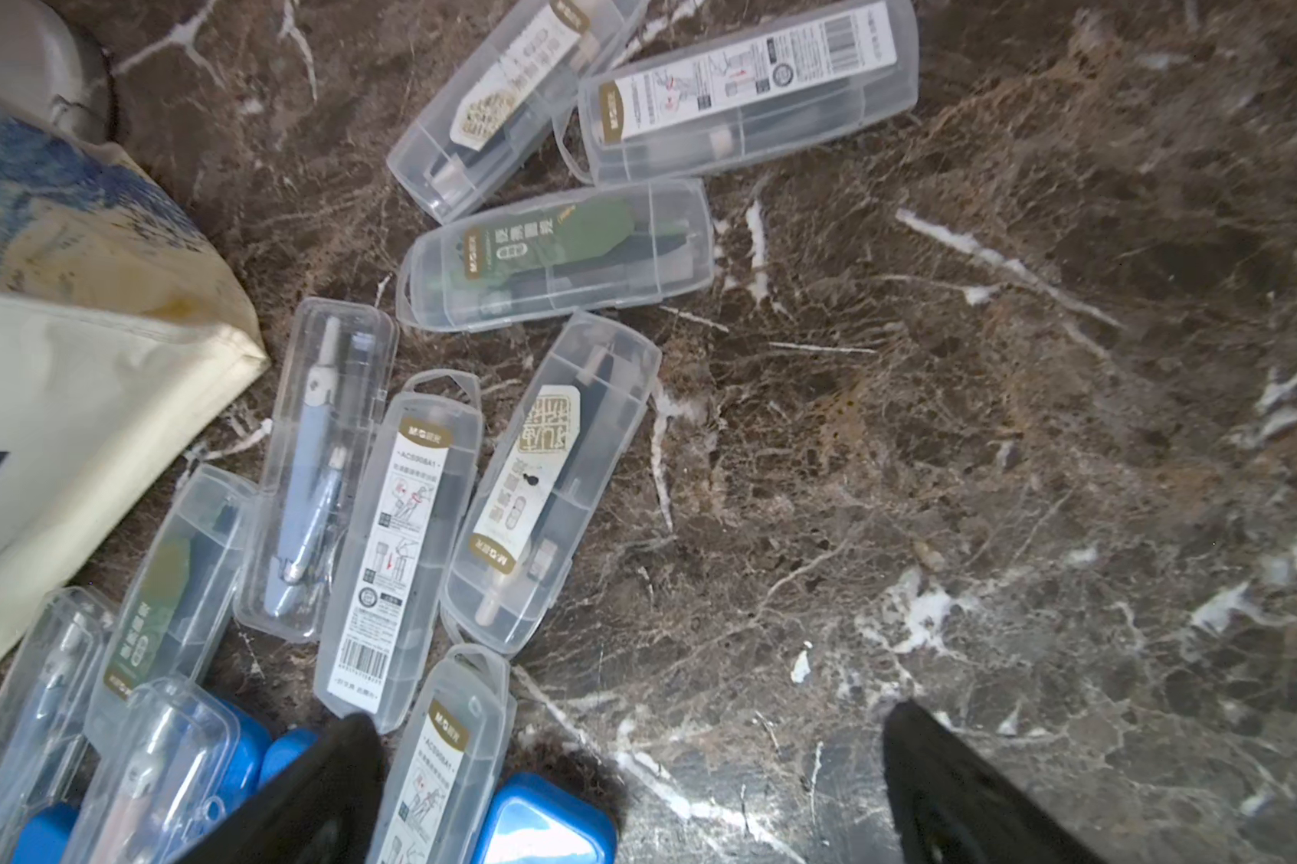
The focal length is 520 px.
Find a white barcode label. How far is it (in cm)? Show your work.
Location: (762, 67)
Opposite edges: (601, 112), (892, 31)
Size in the image = √((892 - 601)² + (112 - 31)²) = 302 px
True size ≈ 10.9 cm
Distance from the camera = focal length · true size / size in the image = 520 · 10.9 / 302 = 18.8 cm
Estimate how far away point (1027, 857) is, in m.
0.06
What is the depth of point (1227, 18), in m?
0.18
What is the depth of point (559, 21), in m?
0.21
